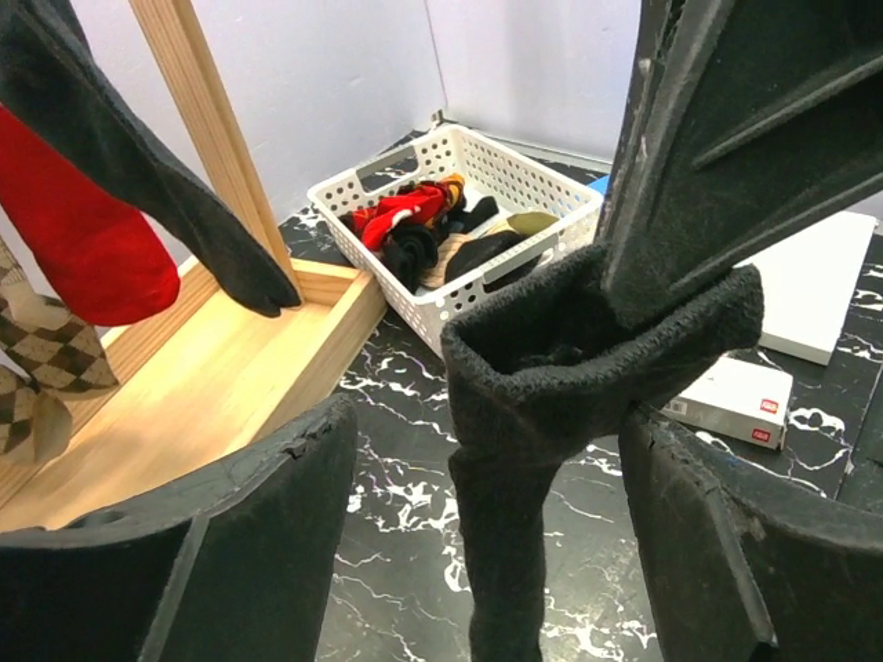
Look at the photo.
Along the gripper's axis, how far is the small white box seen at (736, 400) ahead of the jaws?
0.178 m
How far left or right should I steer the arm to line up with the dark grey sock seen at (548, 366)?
0.013 m right
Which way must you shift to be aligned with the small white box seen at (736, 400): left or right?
Right
